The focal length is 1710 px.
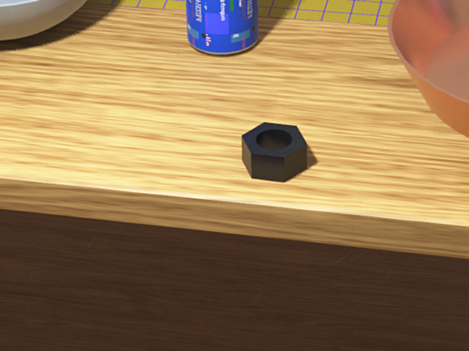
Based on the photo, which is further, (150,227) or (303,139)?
(150,227)

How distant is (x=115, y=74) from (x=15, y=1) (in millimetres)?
134

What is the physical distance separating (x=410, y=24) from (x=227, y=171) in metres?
0.194

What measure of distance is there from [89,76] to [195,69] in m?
0.077

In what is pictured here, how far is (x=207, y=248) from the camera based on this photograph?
215.8 centimetres

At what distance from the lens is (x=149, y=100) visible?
1210 mm

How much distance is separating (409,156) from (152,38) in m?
0.242

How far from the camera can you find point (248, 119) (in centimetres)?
118.7

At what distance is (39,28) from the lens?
4.127ft

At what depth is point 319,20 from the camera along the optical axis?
4.256ft

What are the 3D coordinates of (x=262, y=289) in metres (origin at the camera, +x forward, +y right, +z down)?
(2.088, 0.034, 0.139)

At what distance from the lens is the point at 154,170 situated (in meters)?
1.138

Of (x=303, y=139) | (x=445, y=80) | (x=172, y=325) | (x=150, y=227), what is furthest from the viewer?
(x=150, y=227)

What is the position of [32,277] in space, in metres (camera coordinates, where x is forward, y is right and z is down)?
(2.117, -0.249, 0.126)

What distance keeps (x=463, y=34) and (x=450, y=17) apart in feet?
0.051

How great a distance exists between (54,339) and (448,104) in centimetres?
98.0

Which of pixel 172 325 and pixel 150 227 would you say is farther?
pixel 150 227

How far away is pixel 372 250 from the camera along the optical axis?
84.50 inches

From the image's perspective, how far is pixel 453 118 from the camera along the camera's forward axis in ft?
3.775

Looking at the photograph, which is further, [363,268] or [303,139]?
[363,268]

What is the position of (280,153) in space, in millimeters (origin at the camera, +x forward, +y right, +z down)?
(1115, 30, -14)

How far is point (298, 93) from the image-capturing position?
3.981ft

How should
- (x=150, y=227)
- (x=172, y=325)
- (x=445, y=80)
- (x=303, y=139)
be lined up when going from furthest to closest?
(x=150, y=227) → (x=172, y=325) → (x=445, y=80) → (x=303, y=139)
